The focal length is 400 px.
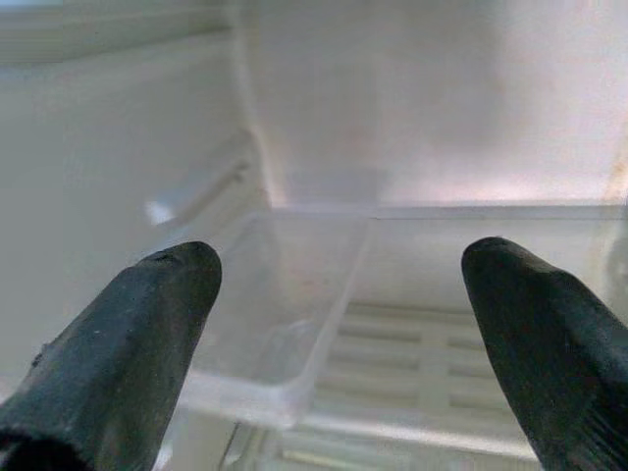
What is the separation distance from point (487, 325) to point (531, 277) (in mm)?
19

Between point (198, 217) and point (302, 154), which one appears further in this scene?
point (302, 154)

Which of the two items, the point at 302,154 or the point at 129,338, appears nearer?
the point at 129,338

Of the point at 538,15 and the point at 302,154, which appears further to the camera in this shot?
the point at 302,154

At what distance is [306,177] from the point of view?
0.40 metres

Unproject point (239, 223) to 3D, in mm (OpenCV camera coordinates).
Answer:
(-69, -9, 371)

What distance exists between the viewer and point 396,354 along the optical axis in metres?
0.43

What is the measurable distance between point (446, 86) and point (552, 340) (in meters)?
0.31

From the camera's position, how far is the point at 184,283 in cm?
8.1

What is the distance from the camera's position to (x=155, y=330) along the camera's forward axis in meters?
0.07

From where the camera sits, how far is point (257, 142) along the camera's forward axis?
392mm

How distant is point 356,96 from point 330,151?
0.189ft

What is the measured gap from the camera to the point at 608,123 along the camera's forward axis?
31.8 cm

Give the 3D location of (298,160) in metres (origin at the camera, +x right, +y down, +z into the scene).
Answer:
(-0.016, -0.071, 0.395)

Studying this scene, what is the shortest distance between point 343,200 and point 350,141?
0.208ft

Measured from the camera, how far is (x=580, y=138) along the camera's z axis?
32.9 centimetres

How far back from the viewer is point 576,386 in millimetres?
62

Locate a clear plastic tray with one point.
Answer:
(286,334)
